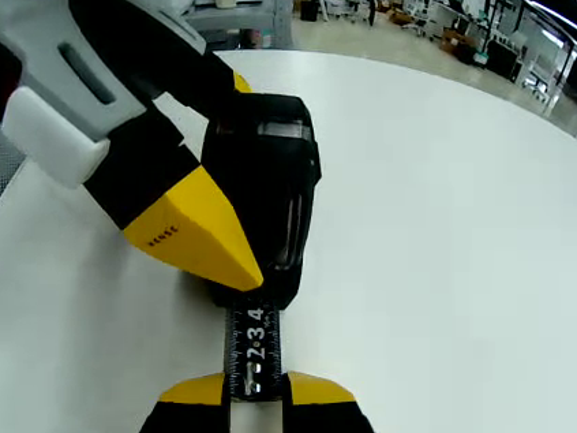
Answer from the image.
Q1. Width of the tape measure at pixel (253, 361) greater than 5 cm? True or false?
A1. False.

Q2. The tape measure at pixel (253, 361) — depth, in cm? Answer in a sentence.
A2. The camera sees the tape measure at pixel (253, 361) at a depth of 11.4 cm.

